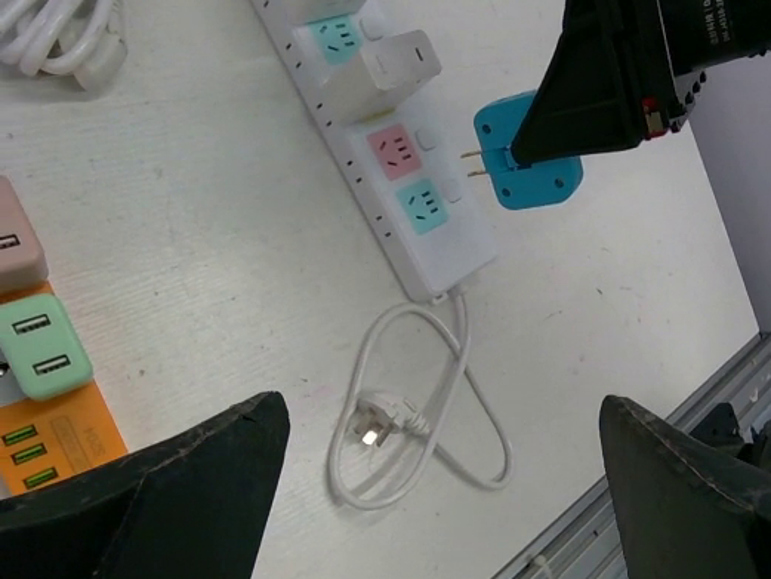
gap between jaw tips and the white power strip at [409, 185]? Use cm. Roughly is fine.
=> 29
Work out how far the gripper fingertips are from the orange power strip at [54, 440]. Use cm. Roughly is fine.
=> 22
State the lateral offset of the blue plug at [548, 182] with respect to the gripper tips. Use cm. Roughly is fine.
=> 5 to the right
